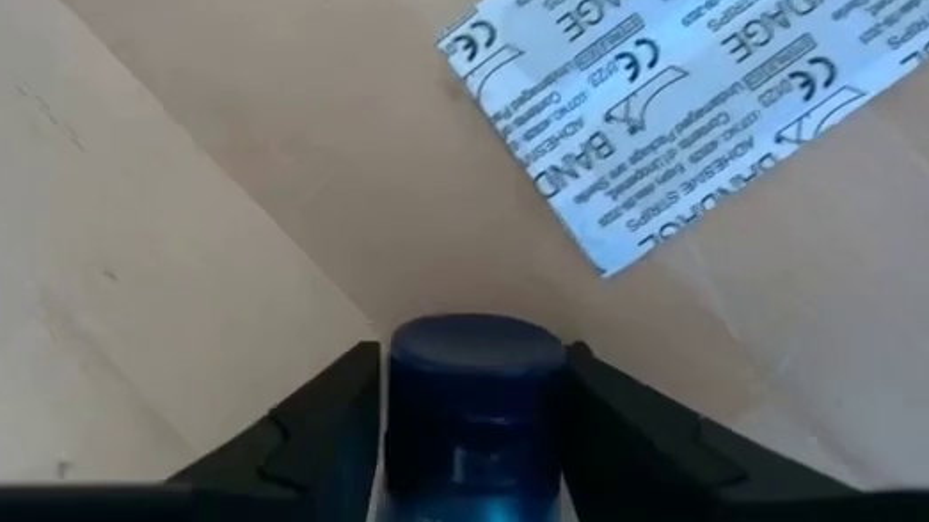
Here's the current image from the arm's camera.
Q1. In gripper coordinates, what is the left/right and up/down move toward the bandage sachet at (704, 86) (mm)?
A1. 41 mm to the right / 51 mm up.

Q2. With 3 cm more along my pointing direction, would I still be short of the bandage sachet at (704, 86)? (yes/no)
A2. No.

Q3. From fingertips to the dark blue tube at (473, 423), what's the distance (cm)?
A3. Roughly 2.4 cm.

